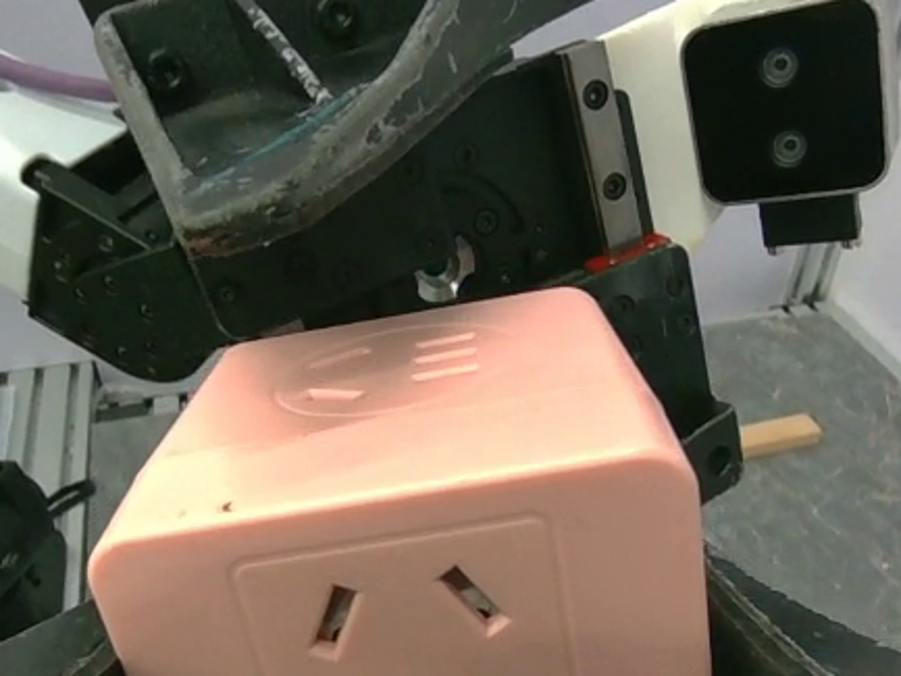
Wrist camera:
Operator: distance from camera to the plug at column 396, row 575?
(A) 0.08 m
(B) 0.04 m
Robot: A
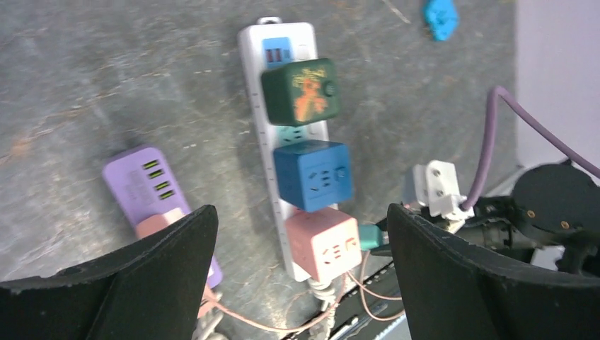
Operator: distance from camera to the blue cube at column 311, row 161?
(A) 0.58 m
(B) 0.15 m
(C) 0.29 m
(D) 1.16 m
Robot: C
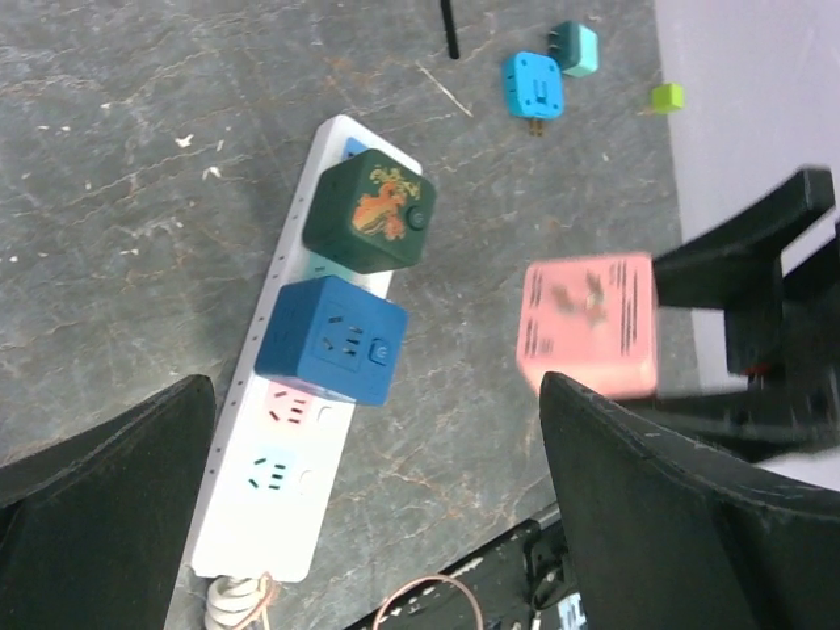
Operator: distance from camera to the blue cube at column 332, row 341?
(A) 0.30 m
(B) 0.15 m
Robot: A
